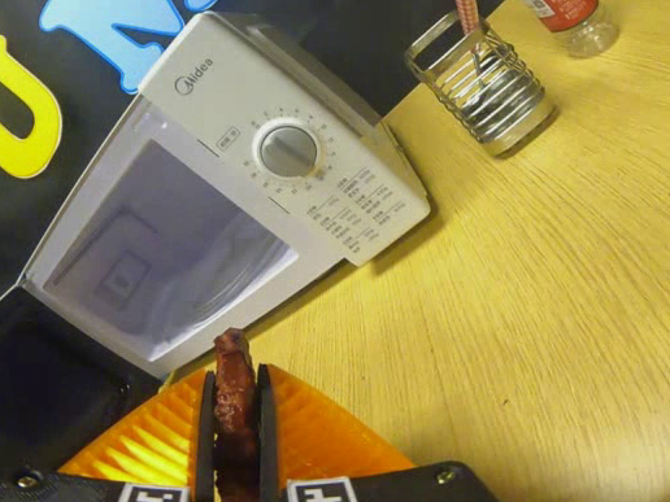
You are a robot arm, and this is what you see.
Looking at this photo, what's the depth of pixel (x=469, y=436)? 173 millimetres
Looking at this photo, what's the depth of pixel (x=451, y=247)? 293 millimetres
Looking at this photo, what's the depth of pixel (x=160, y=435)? 96 millimetres
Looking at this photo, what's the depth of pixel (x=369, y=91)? 643 millimetres
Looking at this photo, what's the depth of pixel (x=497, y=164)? 309 millimetres
